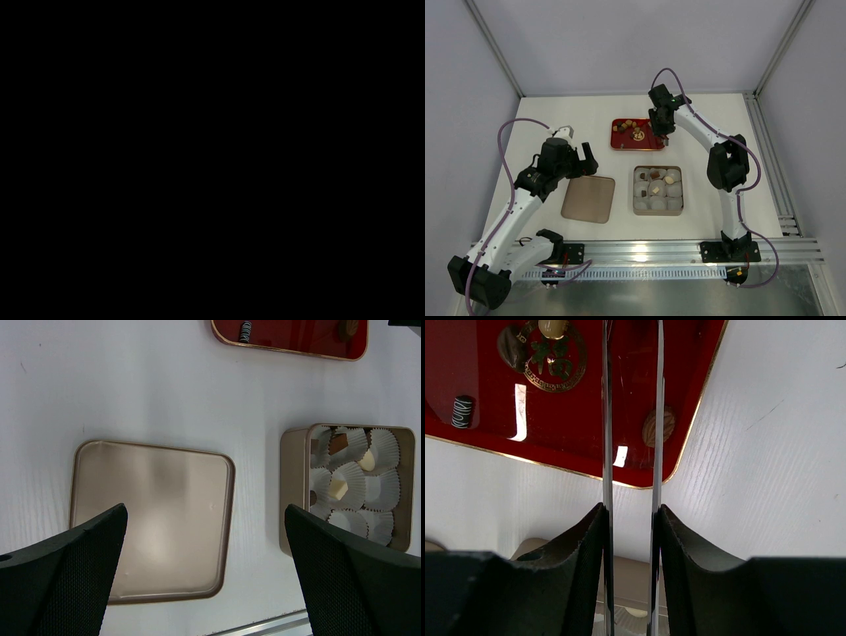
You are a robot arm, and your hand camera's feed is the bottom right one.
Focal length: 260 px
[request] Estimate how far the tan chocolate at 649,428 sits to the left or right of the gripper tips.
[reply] Seen from the wrist camera, the tan chocolate at 649,428 is offset from the fingertips by 1.3 cm right.
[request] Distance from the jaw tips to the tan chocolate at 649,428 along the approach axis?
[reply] The remaining forward travel before the fingers are even with the tan chocolate at 649,428 is 7.9 cm.
